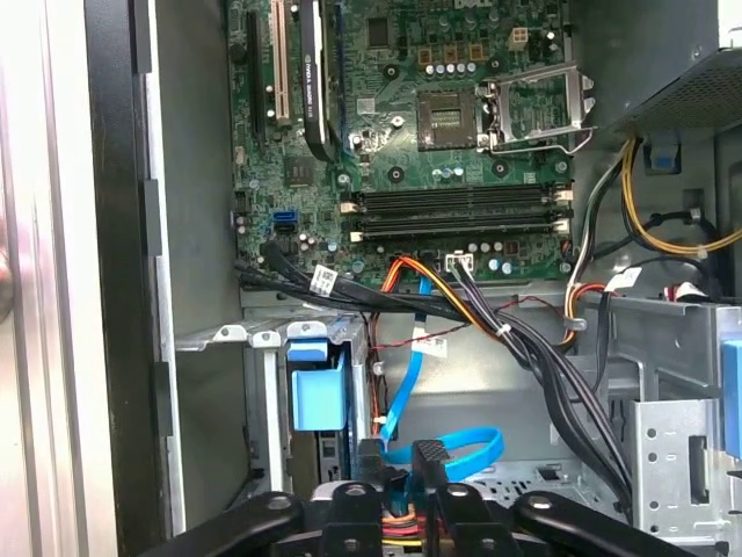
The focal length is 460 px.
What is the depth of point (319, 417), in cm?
20.0
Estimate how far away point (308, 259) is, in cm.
33.8
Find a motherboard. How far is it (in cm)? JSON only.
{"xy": [392, 134], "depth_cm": 33.5}
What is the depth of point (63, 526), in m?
0.38
